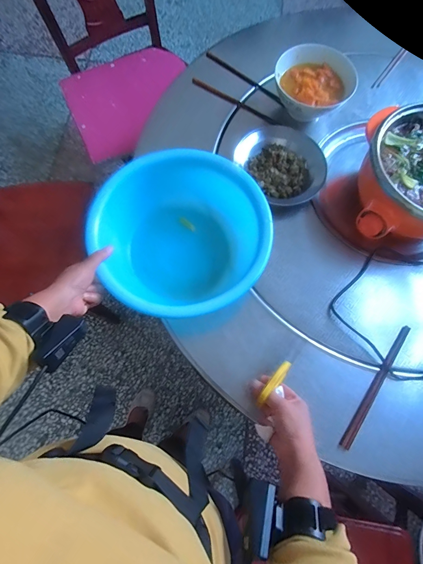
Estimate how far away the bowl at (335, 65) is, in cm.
69.5
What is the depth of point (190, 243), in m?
0.496
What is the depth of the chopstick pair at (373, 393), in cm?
53.5
